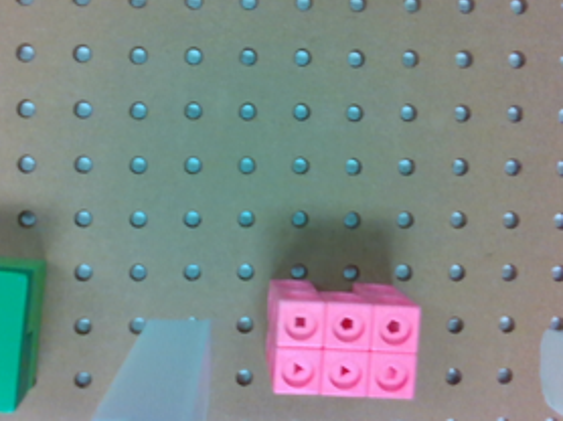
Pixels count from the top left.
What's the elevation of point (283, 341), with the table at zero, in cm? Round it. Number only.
4
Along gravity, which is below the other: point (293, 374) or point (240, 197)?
point (240, 197)
